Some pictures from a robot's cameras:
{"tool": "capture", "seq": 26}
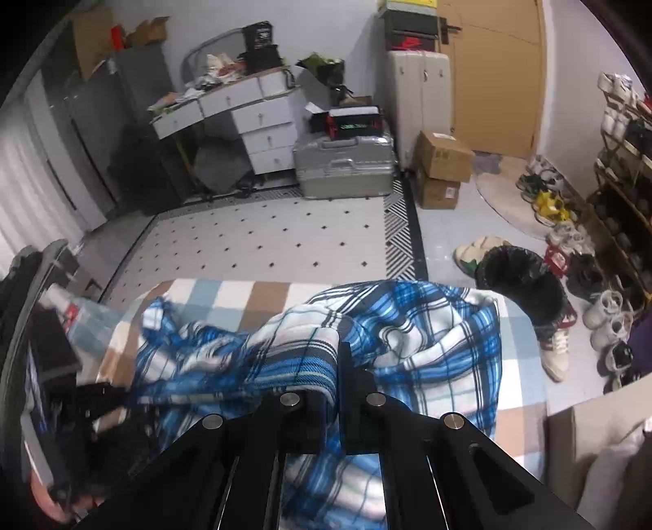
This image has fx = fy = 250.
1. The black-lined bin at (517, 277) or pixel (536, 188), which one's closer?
the black-lined bin at (517, 277)
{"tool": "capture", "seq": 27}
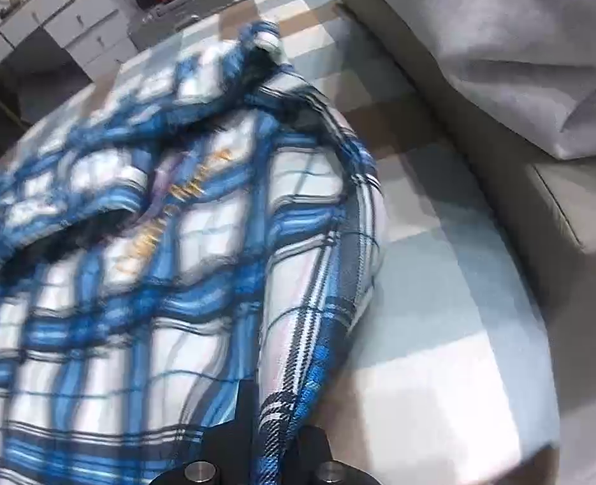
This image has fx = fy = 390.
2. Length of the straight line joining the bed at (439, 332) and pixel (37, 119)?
84.9 inches
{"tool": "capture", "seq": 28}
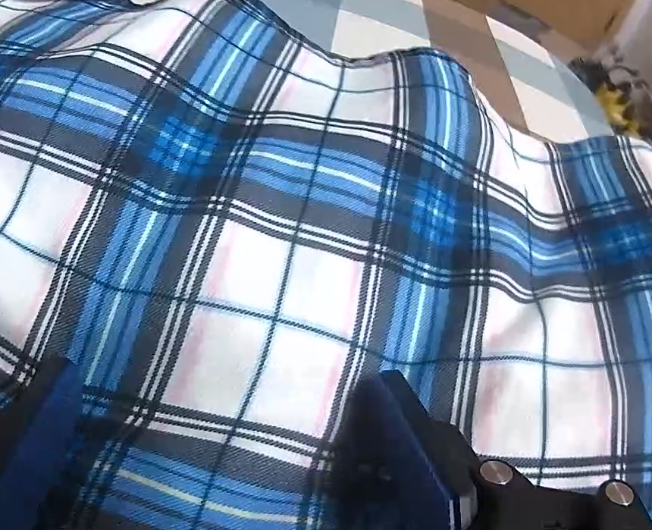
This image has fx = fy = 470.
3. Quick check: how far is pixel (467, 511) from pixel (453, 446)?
0.7 inches
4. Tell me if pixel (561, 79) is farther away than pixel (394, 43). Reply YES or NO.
YES
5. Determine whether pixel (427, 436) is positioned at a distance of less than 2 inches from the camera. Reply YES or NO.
NO
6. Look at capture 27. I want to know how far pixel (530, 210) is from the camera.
6.4 inches
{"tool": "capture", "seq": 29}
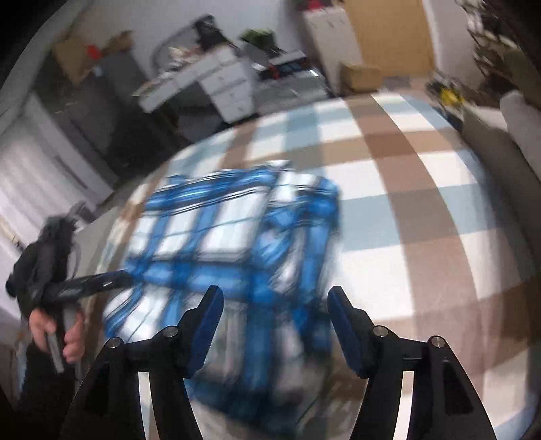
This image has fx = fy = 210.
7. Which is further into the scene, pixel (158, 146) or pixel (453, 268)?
pixel (158, 146)
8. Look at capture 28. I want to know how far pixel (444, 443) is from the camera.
3.5 inches
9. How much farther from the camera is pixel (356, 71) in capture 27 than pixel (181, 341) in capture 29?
10.3 inches
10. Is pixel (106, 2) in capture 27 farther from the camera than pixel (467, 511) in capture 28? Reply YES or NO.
YES
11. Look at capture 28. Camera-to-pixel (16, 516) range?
2.4 inches
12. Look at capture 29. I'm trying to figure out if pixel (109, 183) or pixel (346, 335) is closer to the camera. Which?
pixel (346, 335)
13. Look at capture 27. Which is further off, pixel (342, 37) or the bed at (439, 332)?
pixel (342, 37)
